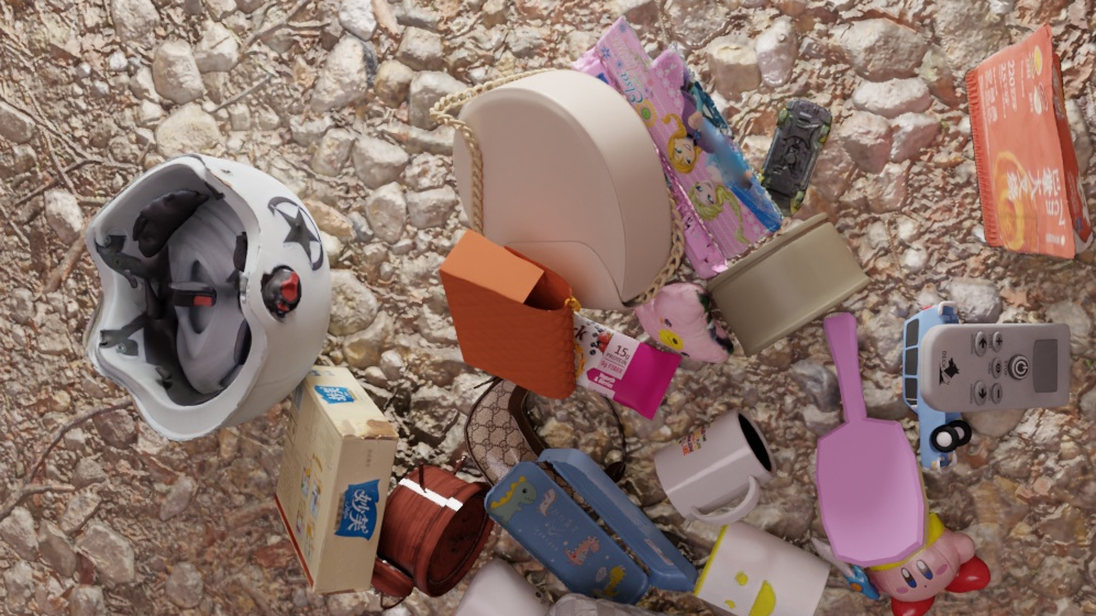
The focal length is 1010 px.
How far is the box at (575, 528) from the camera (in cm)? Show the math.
Edges: (549, 449), (692, 590)
Actual span ≈ 18.9 cm
Apparent span = √((692 - 549)² + (590 - 449)²) = 201 px
Depth = focal length · actual span / apparent span = 1010 · 18.9 / 201 = 95.0 cm
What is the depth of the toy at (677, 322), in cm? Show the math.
Edges: (673, 282), (715, 363)
Actual span ≈ 8.5 cm
Apparent span = √((715 - 673)² + (363 - 282)²) = 91 px
Depth = focal length · actual span / apparent span = 1010 · 8.5 / 91 = 94.3 cm
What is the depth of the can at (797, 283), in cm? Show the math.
Edges: (725, 323), (848, 245)
Actual span ≈ 12.8 cm
Apparent span = √((848 - 725)² + (323 - 245)²) = 146 px
Depth = focal length · actual span / apparent span = 1010 · 12.8 / 146 = 88.5 cm
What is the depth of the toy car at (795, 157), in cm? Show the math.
Edges: (824, 107), (783, 215)
Actual span ≈ 10.5 cm
Apparent span = √((824 - 783)² + (215 - 107)²) = 116 px
Depth = focal length · actual span / apparent span = 1010 · 10.5 / 116 = 91.4 cm
